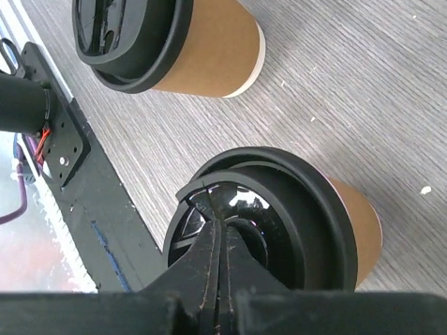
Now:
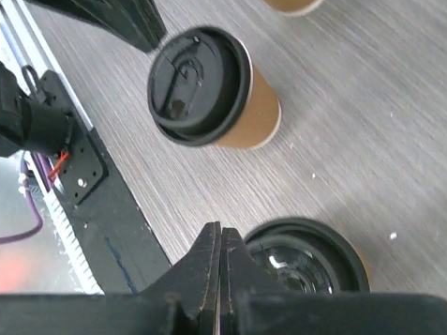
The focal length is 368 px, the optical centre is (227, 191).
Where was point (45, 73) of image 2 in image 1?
[25, 46]
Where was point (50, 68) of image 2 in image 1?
[30, 39]
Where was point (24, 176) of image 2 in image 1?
[18, 162]
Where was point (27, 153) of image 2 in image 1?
[19, 136]
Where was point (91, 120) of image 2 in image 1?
[71, 91]
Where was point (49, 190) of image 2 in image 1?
[39, 175]
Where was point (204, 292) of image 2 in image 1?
on the gripper
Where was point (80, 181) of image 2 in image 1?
[61, 159]
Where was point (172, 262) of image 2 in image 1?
[159, 244]
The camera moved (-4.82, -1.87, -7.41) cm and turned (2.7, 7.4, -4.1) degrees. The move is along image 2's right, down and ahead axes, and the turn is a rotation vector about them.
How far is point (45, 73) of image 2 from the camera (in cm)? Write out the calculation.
In image 1: (25, 46)
Lens distortion: small
Corrected for the turn = (25, 46) rotated by (-2.7, -7.4, 4.1) degrees = (-26, 38)
Parallax in x = -26 - 45 = -71 px
Pixels from centre = -26 - 227 = -253 px
Depth = (focal length * move right - pixels from centre * move ahead) / parallax = (368 * (-4.82) - (-253) * (-7.41)) / (-71) = (-1773.76 - 1874.73) / (-71) = -3648.49 / (-71) = 51.4 cm
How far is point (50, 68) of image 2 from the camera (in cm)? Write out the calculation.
In image 1: (30, 39)
Lens distortion: small
Corrected for the turn = (30, 39) rotated by (-2.7, -7.4, 4.1) degrees = (-19, 32)
Parallax in x = -19 - 50 = -69 px
Pixels from centre = -19 - 227 = -246 px
Depth = (focal length * move right - pixels from centre * move ahead) / parallax = (368 * (-4.82) - (-246) * (-7.41)) / (-69) = (-1773.76 - 1822.86) / (-69) = -3596.62 / (-69) = 52.1 cm
